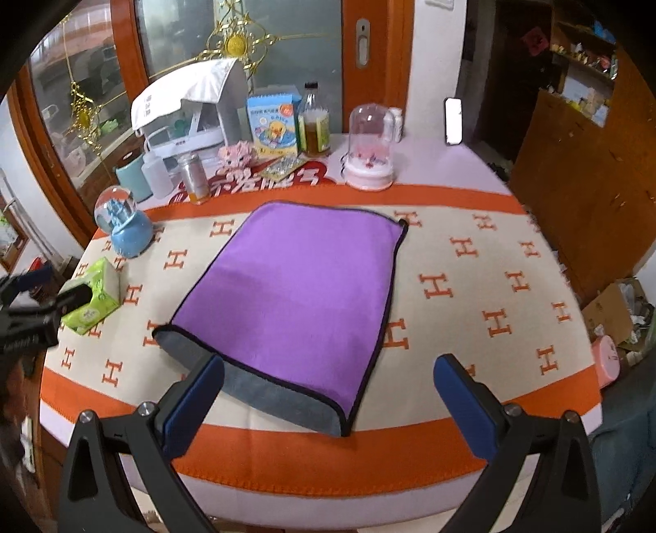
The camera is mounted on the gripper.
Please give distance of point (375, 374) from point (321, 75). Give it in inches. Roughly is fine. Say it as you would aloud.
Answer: Thirty inches.
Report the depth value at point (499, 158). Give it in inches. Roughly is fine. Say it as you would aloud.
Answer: Eighty-three inches.
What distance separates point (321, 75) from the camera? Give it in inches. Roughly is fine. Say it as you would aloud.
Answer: Twenty-two inches.
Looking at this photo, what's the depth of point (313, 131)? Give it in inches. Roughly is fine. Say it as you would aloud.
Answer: Twenty inches.
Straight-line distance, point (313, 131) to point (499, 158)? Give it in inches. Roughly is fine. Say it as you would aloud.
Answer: One hundred seven inches.
